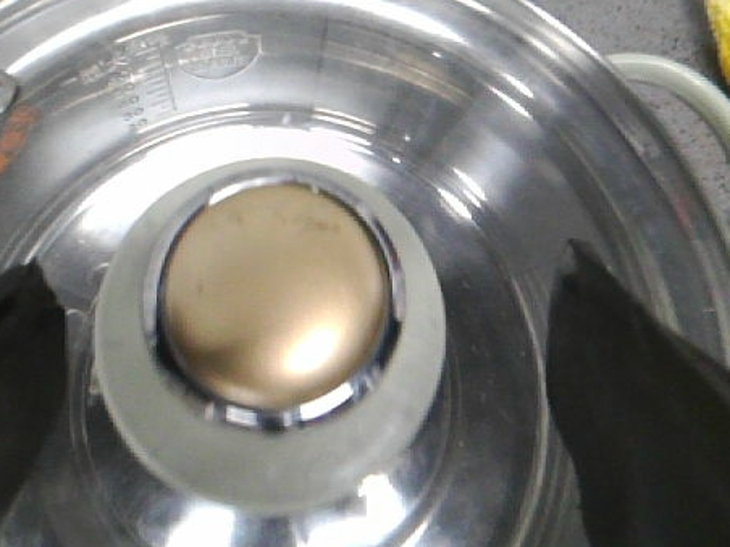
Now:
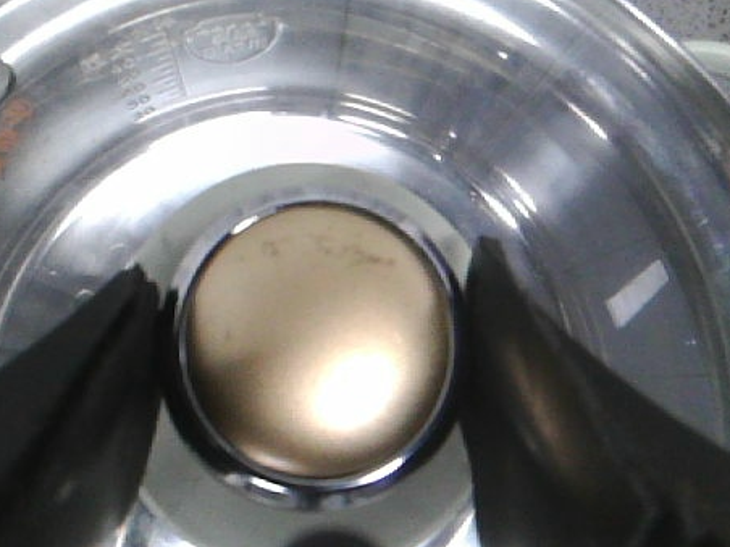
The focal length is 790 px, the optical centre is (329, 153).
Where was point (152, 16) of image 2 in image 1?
[144, 33]
